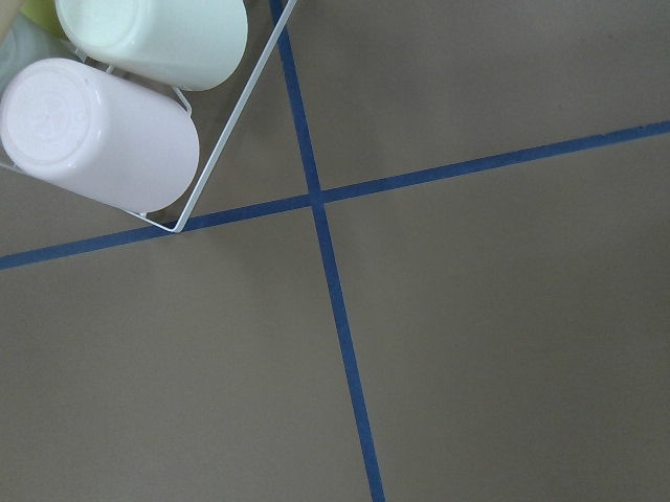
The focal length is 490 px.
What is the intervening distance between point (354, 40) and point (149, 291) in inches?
10.10

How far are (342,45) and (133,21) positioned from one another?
0.195m

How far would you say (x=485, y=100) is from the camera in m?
0.387

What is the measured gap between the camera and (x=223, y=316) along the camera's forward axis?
38.1cm

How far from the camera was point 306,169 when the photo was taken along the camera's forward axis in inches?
15.15

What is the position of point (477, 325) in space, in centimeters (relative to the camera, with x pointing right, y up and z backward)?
(11.2, -5.6, -38.2)

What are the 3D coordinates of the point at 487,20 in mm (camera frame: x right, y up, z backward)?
(121, 187, -389)

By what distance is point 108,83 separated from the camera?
0.764 feet

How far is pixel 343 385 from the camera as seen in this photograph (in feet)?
1.248

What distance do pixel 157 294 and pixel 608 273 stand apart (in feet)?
1.165

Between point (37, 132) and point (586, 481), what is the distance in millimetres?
436

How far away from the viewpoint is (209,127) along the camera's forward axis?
38.4cm

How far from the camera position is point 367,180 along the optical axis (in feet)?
1.262

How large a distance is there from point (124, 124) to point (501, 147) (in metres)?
0.279

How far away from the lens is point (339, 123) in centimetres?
38.6

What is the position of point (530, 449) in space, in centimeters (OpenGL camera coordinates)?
(15.2, -15.3, -37.9)

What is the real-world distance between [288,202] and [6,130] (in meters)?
0.198

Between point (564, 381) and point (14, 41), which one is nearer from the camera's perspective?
point (14, 41)

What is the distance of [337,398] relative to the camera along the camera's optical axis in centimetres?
38.0

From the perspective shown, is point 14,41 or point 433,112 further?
point 433,112

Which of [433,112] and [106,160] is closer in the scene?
[106,160]
